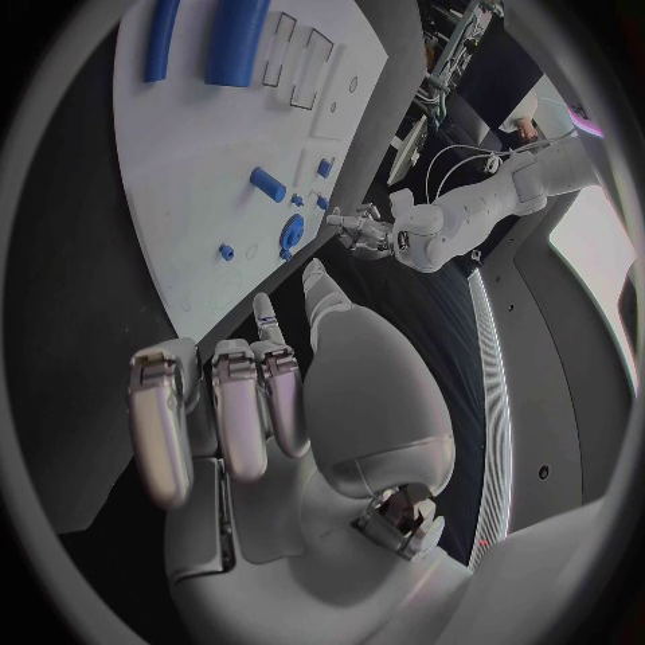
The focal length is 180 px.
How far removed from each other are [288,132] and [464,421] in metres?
1.568

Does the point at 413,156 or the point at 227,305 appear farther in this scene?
the point at 413,156

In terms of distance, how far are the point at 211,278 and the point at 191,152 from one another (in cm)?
13.1

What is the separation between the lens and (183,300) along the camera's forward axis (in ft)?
0.575

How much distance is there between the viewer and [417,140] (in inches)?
47.29

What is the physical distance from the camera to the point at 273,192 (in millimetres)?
153

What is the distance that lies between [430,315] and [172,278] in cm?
161.1

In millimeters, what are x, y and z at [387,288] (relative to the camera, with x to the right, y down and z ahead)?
(495, -190, 1207)

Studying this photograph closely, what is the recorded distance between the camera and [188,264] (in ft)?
0.492

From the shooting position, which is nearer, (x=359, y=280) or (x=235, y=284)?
(x=235, y=284)

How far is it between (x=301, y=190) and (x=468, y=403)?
1.623 metres

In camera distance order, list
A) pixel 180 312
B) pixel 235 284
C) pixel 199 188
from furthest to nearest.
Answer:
1. pixel 235 284
2. pixel 180 312
3. pixel 199 188

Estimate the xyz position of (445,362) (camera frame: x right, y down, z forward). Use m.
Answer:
(0.973, 0.243, 1.159)

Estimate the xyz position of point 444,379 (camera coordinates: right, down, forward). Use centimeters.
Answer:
(89.5, 32.5, 106.9)

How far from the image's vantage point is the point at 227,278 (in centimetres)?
23.9

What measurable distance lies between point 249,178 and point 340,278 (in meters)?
0.900

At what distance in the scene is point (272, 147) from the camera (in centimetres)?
15.7

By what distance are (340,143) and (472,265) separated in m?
3.479

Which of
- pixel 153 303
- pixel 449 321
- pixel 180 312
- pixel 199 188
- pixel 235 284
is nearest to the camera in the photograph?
pixel 199 188

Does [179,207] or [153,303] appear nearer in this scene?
[179,207]

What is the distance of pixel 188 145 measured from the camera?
0.085 metres

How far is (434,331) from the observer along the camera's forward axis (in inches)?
49.54

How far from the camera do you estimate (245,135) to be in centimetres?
12.0
